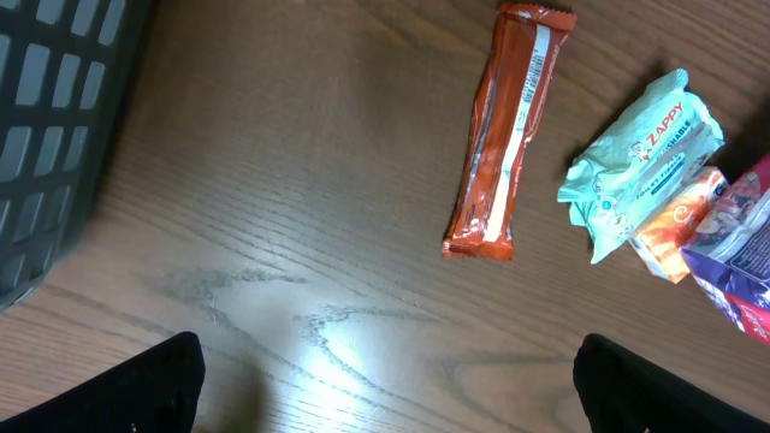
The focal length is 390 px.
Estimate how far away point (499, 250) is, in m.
0.279
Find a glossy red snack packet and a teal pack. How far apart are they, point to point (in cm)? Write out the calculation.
Glossy red snack packet: pixel (533, 28), depth ~ 25.3 cm
Teal pack: pixel (629, 172), depth ~ 25.6 cm
Gap across the image ~ 11.4 cm
Depth gap = 25.6 - 25.3 = 0.3 cm
Total distance = sqrt(gap across the image**2 + depth gap**2) = sqrt(11.4**2 + 0.3**2) = 11.4 cm
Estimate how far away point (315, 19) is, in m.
0.259
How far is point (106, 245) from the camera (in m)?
0.275
